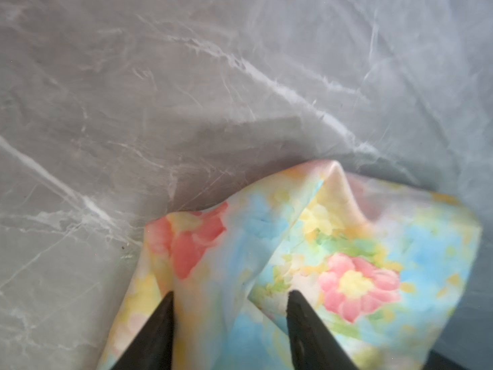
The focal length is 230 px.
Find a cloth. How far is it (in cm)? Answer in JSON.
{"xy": [372, 244], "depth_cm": 12.5}
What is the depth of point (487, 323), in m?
0.173
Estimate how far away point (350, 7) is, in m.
0.132
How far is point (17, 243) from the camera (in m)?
0.133
